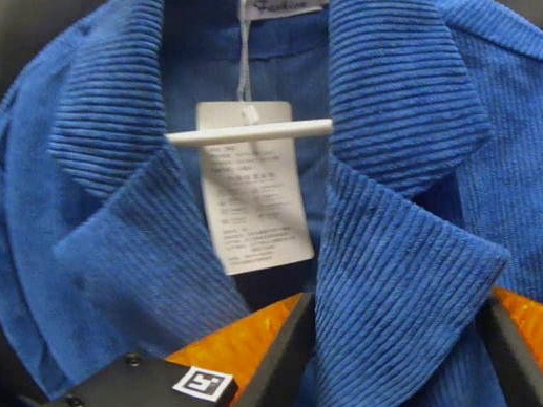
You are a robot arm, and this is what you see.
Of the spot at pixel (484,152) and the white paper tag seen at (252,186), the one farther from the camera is the white paper tag seen at (252,186).
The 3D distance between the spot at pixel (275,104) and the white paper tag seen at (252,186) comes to 4.9 centimeters.
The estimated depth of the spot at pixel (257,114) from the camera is 16.7 centimeters.
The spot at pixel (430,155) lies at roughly 10.9 centimeters from the camera.
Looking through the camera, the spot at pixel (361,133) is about 11.4 centimeters away.
